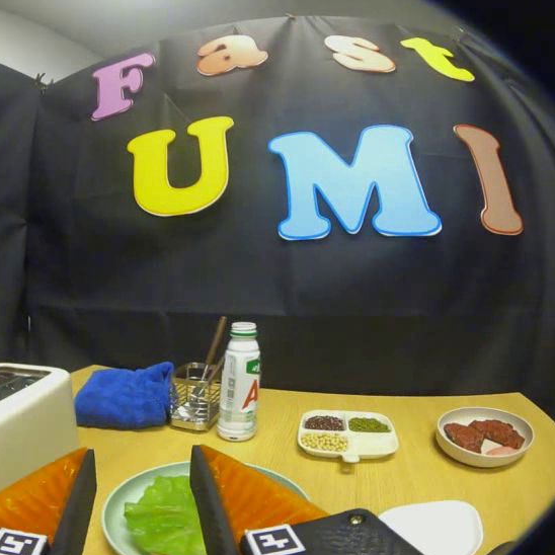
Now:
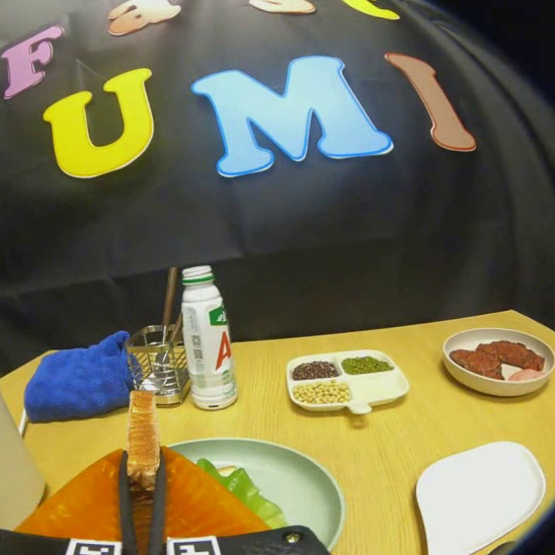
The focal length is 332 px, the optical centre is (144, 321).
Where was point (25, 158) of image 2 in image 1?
[104, 183]
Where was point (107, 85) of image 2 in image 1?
[191, 128]
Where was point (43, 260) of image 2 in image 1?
[105, 283]
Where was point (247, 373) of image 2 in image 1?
[267, 415]
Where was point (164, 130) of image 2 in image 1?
[237, 181]
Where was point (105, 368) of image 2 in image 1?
[149, 391]
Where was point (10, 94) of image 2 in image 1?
[97, 116]
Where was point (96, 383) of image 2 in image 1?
[139, 402]
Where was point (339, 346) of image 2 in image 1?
[352, 406]
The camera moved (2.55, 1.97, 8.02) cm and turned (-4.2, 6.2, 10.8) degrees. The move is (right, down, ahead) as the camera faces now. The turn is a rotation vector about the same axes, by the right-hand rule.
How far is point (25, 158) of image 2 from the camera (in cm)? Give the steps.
Match in image 1: (104, 183)
Lens distortion: too large to triangulate
Depth ≈ 73.4 cm
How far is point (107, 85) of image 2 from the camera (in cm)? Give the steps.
Match in image 1: (191, 128)
Lens distortion: too large to triangulate
Depth ≈ 58.9 cm
